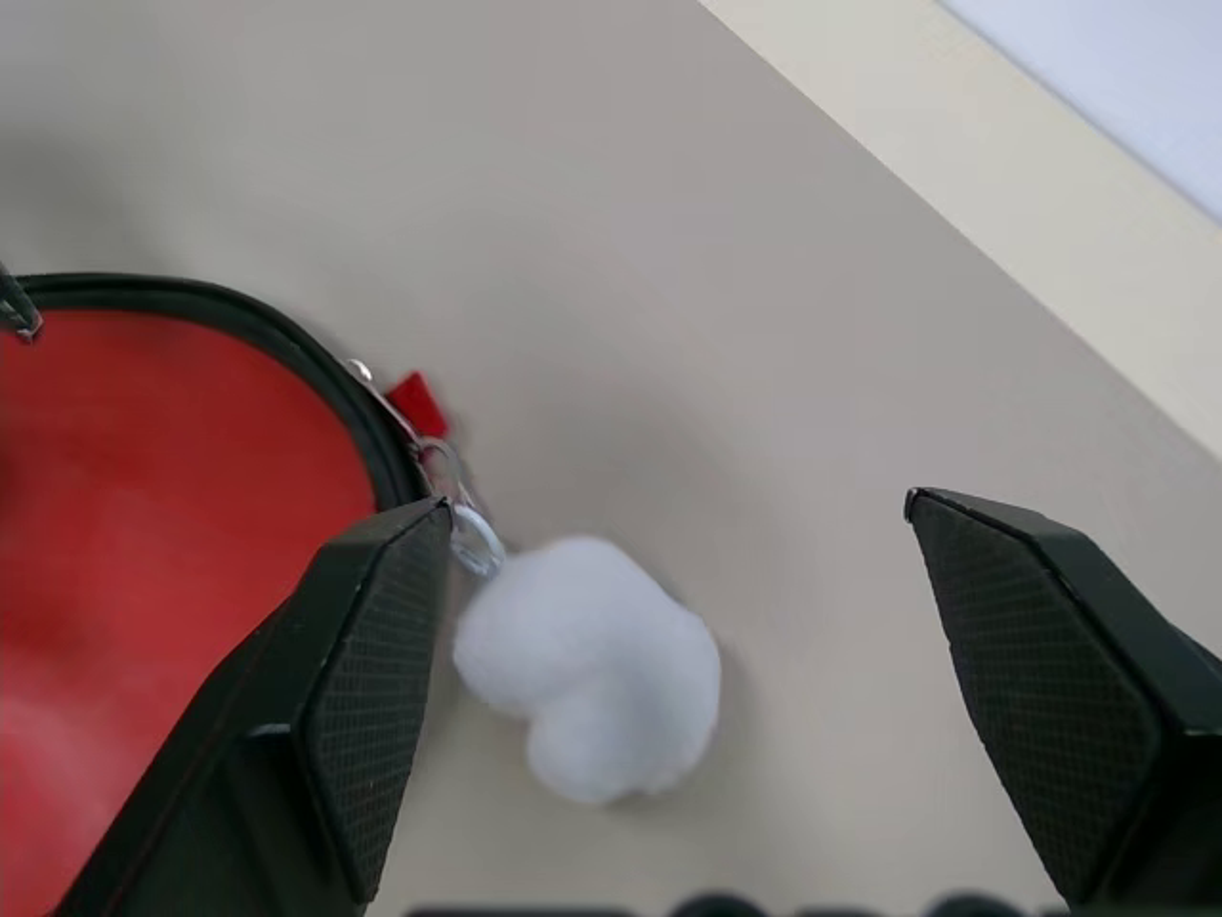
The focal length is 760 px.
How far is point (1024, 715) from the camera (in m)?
0.076
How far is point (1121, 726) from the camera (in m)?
0.061
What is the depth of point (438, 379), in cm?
24.5
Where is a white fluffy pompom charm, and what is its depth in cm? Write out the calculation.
Pixel: (575, 644)
Opposite edges: (488, 584), (694, 764)
Size in the image = √((694 − 488)² + (764 − 584)²) = 274 px
Real size ≈ 7.3 cm
Depth = focal length × real size ÷ size in the image = 760 × 7.3 ÷ 274 = 20.2 cm
